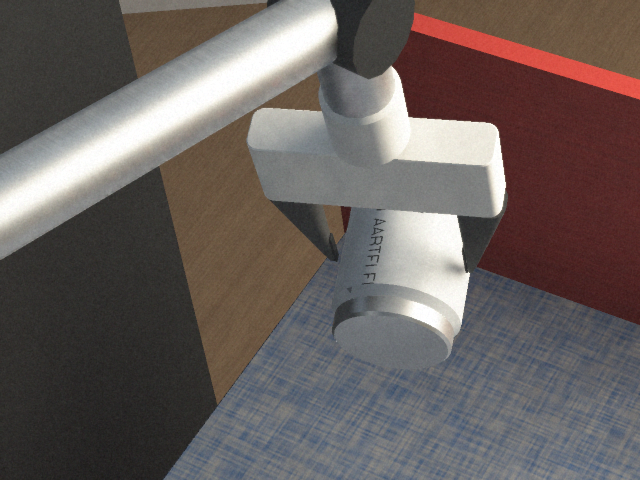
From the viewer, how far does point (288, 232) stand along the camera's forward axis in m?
2.904

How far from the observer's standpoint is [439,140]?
1.076 metres

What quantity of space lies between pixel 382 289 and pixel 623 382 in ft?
1.521

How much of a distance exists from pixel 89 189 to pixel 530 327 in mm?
830

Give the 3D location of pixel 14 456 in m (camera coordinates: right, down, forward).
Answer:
(-0.298, 0.211, 1.810)

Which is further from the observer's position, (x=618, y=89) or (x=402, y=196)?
(x=618, y=89)

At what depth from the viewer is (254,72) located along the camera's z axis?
0.917 m

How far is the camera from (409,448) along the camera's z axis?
1551 millimetres

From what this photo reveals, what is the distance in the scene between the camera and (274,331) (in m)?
1.653

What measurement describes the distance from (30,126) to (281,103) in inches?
57.76

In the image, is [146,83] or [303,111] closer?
[146,83]

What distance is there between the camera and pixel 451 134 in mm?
1076

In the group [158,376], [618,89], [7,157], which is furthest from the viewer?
[158,376]

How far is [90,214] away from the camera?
5.874 ft

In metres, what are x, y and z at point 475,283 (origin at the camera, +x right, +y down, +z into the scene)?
(0.140, 0.039, 1.665)

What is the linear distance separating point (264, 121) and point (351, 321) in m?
0.156

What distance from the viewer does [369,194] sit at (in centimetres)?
111.3
